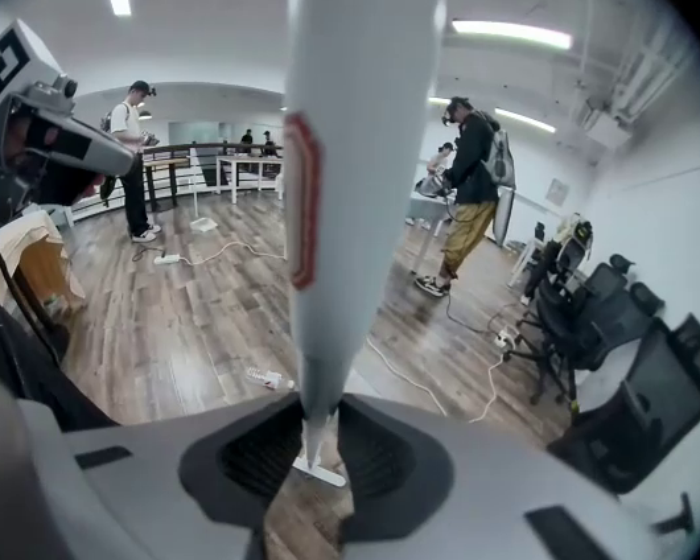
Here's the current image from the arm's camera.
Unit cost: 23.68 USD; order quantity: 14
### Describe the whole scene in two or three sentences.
This is a wide, fisheye view of a bright indoor room with a wood-look floor, pale walls and long ceiling lights. Several people are in the room, some of them standing and wearing backpacks and headgear. A pale, tapered object fills the middle of the view, with the dark jaws of a gripper at the bottom.

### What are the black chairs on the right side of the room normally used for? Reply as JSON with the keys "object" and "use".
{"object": "black chairs", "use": "sitting on, usually at a desk or table"}

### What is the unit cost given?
The unit cost is 23.68 USD.

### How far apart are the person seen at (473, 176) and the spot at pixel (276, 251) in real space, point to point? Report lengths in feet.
About 5.8 feet.

